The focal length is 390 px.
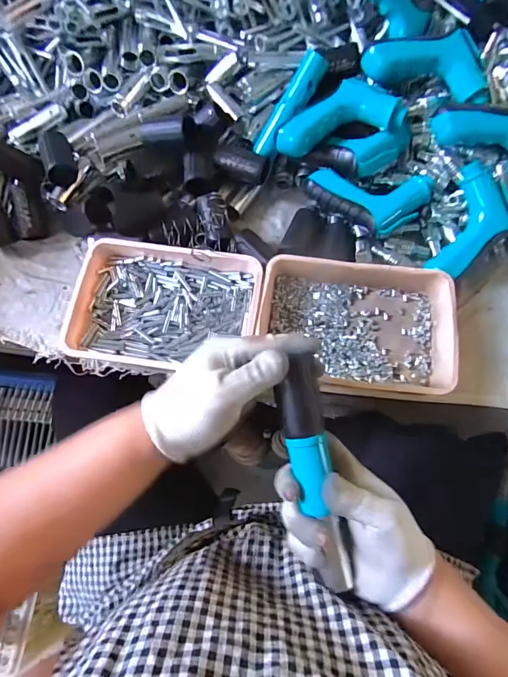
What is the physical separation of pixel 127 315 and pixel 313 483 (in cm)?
27.7

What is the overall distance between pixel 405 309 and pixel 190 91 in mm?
385

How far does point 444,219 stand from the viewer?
48.2 centimetres

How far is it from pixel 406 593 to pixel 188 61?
1.970ft

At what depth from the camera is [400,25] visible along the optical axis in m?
0.45

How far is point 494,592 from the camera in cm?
76.2

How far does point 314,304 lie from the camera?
456 millimetres

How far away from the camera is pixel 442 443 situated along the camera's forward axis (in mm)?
552

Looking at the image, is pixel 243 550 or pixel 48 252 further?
pixel 48 252

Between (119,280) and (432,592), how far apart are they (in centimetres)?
41.9

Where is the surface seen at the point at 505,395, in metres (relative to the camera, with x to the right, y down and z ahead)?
(0.268, 0.061, 0.421)

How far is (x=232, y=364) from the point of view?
0.30 meters

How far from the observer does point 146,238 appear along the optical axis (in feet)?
1.49

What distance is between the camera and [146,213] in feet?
1.50

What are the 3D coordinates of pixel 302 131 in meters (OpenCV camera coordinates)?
(0.054, -0.230, 0.438)

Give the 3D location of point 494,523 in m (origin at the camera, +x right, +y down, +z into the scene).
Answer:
(0.506, 0.390, 0.830)

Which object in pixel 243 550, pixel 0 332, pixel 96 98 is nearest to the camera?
pixel 243 550

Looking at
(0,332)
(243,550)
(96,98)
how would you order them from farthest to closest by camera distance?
1. (96,98)
2. (0,332)
3. (243,550)

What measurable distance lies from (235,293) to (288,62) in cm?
29.9

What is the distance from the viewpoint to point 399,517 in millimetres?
281

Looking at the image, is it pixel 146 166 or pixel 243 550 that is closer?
pixel 243 550

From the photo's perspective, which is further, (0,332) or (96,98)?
(96,98)

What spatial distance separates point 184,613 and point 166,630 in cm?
1.6
